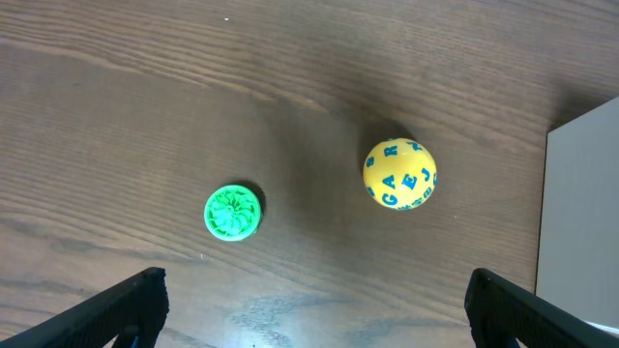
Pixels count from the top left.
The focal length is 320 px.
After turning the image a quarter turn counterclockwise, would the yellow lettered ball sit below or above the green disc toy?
Above.
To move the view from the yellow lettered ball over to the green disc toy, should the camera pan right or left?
Left.
